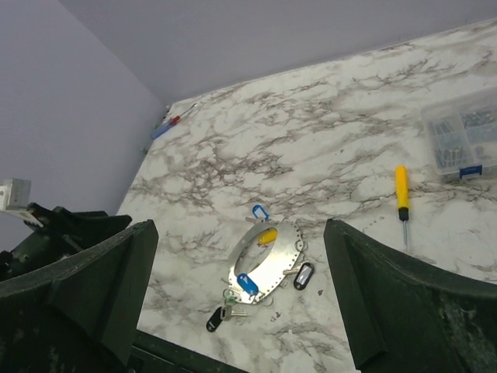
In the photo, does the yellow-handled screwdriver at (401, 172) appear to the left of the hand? No
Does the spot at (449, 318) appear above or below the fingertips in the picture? Below.
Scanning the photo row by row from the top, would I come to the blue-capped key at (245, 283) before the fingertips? No.
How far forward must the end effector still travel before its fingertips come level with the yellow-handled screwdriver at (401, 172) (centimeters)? 25.9 cm forward.
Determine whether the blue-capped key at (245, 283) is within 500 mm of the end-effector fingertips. Yes
